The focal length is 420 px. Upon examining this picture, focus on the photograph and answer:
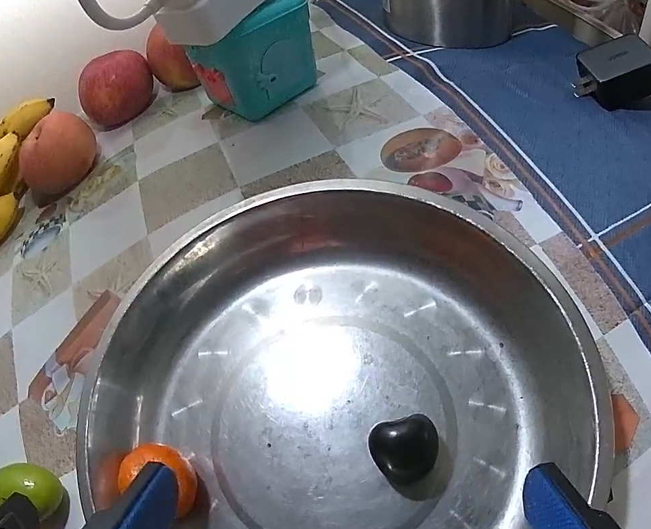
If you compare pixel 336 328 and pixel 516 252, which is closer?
pixel 516 252

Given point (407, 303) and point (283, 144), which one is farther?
point (283, 144)

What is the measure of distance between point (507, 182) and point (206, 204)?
183 mm

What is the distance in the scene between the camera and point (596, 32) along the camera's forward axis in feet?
1.126

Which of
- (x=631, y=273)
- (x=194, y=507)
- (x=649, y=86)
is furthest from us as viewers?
(x=649, y=86)

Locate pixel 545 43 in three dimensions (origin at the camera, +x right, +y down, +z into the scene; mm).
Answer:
(202, -226, 321)

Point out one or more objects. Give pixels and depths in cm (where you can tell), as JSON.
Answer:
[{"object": "orange mandarin", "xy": [143, 457]}, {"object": "dark cherry", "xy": [405, 448], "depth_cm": 14.3}]

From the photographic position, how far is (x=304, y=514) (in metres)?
0.154

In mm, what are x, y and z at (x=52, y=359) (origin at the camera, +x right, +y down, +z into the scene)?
(-177, 51, 221)

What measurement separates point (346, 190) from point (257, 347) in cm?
8.8

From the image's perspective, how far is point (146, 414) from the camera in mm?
183

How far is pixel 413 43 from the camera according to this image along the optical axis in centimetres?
33.3

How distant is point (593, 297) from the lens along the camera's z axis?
0.597ft

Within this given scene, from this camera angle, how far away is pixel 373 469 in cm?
16.0

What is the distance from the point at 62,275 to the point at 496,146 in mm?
304

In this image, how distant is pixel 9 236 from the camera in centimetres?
30.3

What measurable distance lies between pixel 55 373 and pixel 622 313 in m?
0.329

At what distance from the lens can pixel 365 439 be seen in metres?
0.167
